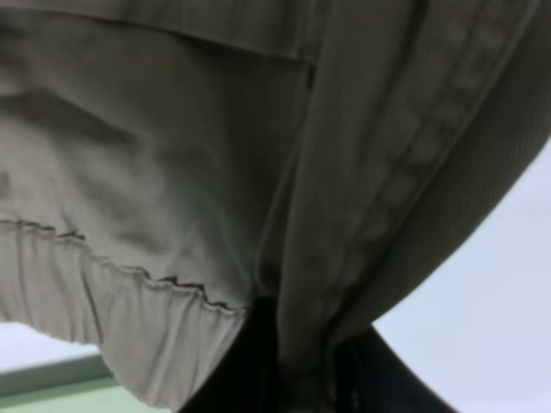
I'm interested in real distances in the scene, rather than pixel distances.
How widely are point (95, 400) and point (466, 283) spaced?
173 mm

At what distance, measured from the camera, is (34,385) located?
23.7 centimetres

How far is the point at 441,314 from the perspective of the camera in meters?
0.233

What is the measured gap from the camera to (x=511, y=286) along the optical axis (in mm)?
228

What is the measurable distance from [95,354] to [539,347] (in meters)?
0.202

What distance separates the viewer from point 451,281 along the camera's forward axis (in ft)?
0.738

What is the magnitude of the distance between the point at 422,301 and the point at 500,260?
0.037m

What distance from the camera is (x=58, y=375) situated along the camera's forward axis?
0.236 m

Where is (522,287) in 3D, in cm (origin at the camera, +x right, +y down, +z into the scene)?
(10.7, 3.6, 22.9)

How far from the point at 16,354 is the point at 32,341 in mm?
11

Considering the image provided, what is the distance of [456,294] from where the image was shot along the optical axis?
0.228 metres

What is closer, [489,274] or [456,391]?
[489,274]

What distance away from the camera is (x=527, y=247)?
219 mm

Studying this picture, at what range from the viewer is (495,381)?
0.254 metres

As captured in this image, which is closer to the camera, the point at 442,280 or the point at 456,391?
the point at 442,280

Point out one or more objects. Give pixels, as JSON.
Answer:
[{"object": "jeans", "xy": [172, 172]}]

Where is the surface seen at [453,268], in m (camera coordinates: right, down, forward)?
(0.075, 0.028, 0.222)
